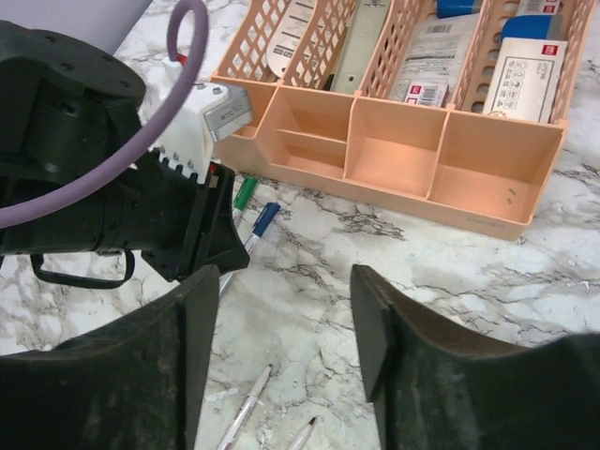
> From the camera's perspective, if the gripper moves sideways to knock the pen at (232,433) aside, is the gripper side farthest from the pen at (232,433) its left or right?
Right
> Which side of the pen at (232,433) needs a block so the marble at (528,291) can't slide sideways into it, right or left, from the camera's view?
Right
